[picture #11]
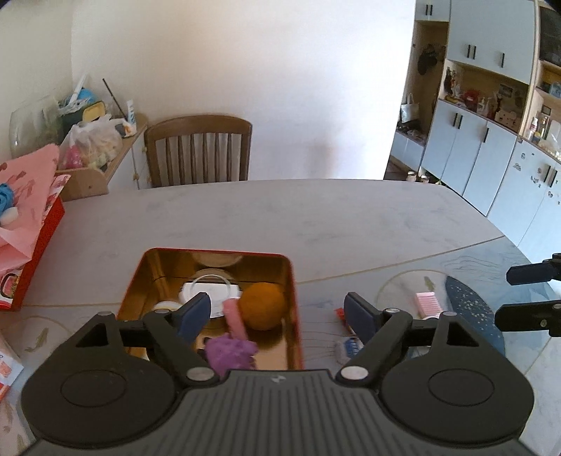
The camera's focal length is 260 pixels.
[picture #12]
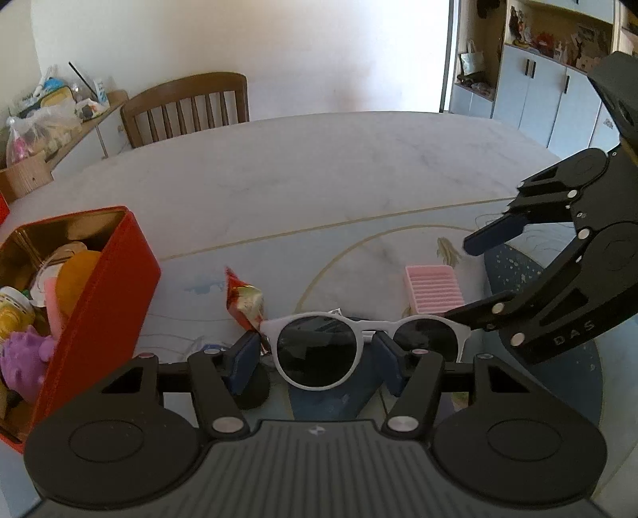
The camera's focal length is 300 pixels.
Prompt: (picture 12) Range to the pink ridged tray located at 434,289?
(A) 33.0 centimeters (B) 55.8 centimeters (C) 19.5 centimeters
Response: C

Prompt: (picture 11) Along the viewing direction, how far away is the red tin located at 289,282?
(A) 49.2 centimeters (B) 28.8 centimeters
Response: B

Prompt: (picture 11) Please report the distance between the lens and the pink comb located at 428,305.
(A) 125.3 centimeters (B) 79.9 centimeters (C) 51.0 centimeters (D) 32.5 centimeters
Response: D

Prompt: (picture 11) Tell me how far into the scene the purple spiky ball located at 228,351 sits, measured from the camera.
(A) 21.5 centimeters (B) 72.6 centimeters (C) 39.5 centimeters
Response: A

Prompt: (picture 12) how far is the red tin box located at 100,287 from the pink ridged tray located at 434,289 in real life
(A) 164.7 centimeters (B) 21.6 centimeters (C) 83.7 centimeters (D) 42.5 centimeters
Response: B

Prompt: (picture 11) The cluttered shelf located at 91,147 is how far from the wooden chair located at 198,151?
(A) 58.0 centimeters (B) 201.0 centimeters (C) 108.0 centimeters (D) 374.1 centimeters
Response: A

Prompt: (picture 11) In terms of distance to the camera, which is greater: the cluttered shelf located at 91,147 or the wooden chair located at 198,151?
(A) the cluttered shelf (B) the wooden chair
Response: B

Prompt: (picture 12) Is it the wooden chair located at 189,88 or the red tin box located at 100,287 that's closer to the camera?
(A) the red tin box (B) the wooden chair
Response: A

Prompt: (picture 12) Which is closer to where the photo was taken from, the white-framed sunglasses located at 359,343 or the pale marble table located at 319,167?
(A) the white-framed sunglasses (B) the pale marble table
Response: A

